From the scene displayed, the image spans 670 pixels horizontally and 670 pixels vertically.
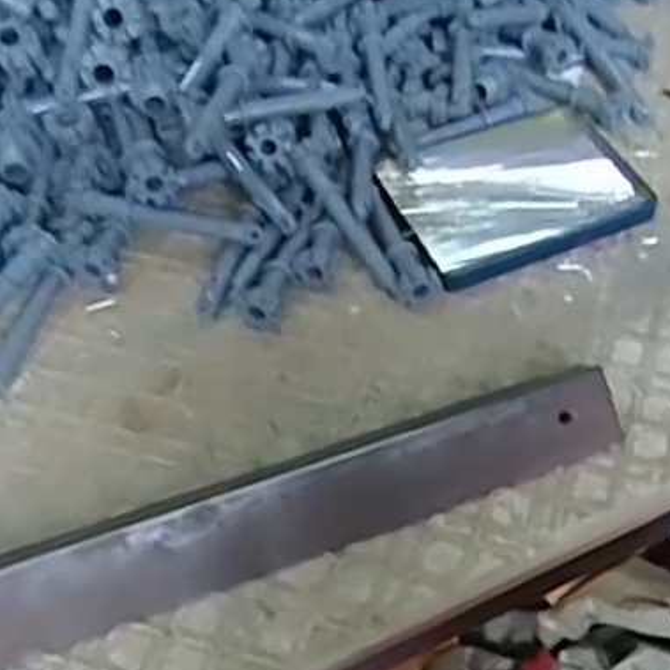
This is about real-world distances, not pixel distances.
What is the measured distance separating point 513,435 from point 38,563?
18.9cm

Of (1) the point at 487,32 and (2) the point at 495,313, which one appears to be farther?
(1) the point at 487,32

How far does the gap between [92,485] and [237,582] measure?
8.0cm

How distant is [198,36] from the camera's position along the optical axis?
1.819 feet

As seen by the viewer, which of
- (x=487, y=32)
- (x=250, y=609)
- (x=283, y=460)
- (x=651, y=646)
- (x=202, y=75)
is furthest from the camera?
(x=651, y=646)

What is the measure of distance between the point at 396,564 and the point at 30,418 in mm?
177

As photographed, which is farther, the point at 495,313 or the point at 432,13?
the point at 432,13

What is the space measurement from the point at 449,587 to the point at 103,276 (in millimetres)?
233

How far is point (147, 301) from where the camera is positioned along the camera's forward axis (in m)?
0.502

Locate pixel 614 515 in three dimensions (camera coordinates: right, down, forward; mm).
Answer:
(117, 76, 403)

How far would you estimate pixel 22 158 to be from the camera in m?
0.527

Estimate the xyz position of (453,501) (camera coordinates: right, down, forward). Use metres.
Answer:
(0.050, 0.070, 0.414)

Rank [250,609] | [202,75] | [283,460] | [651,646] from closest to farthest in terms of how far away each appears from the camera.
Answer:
[250,609] < [283,460] < [202,75] < [651,646]

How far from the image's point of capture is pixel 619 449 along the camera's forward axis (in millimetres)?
423

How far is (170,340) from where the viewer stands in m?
0.486

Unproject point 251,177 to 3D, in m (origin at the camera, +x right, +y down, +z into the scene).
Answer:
(-0.039, -0.078, 0.520)

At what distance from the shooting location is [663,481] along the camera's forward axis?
410 mm

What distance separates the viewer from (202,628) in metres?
0.391

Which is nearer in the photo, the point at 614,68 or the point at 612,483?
the point at 612,483

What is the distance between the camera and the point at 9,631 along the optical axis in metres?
0.387

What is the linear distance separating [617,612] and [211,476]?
0.644 meters

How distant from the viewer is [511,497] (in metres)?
0.414

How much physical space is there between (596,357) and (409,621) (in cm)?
15.6
